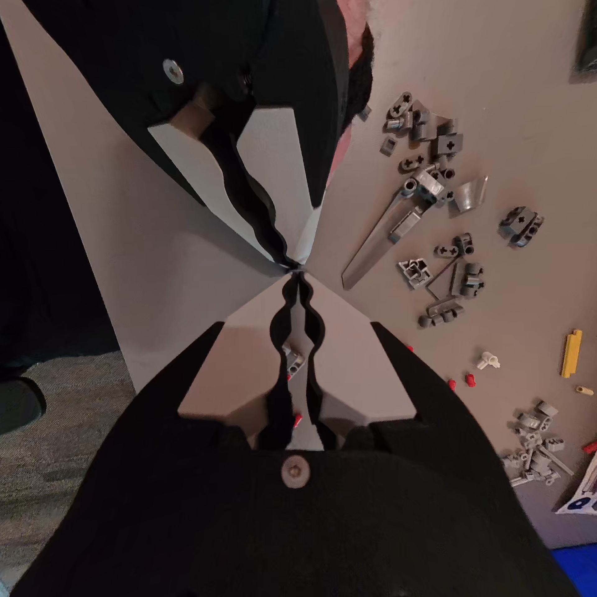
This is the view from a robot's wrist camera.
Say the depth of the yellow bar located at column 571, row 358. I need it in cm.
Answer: 20.7cm
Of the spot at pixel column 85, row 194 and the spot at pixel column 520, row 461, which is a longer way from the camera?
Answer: The spot at pixel column 520, row 461
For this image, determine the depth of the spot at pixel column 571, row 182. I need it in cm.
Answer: 17.4cm
